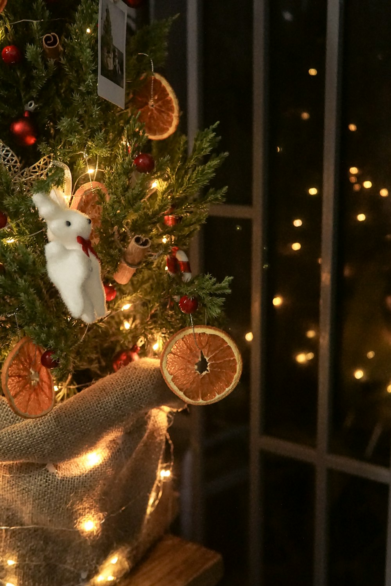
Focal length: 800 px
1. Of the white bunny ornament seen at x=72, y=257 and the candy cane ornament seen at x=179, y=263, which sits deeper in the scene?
the candy cane ornament
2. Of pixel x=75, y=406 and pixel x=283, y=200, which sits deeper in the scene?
pixel x=283, y=200
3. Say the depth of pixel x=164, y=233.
around 0.728m
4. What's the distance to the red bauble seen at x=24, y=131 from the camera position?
around 0.696m
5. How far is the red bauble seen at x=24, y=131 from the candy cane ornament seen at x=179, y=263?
around 0.181m
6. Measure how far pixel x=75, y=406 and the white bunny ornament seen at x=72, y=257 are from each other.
around 0.154m
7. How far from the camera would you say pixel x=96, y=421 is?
around 0.724m
